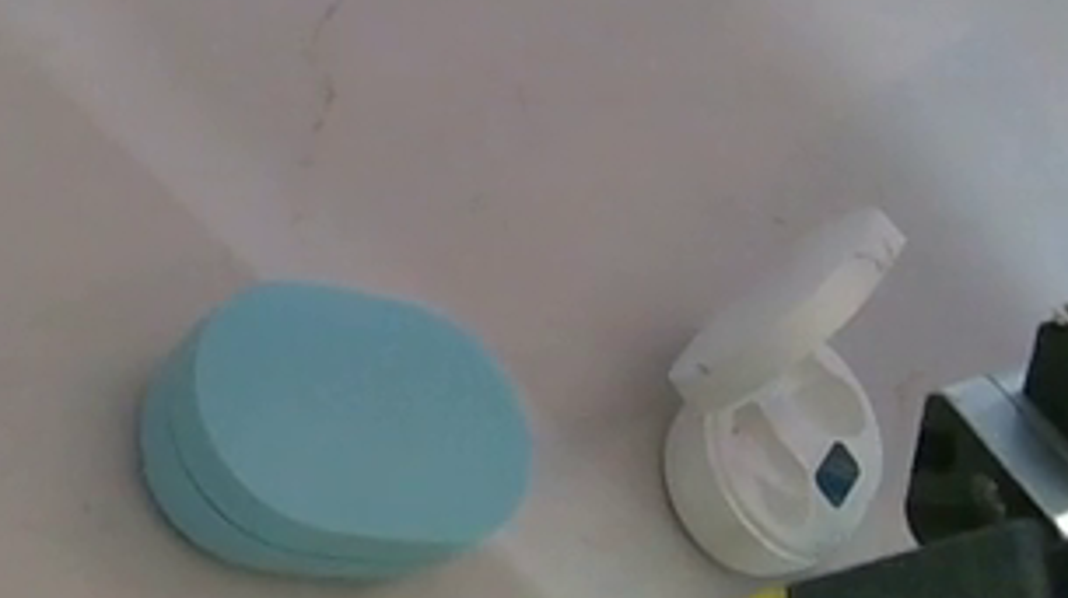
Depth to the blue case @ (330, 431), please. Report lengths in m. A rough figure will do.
0.19 meters
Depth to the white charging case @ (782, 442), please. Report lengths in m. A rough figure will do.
0.27 meters
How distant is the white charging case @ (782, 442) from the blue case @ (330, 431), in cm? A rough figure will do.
11 centimeters
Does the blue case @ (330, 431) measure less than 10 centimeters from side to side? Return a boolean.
true
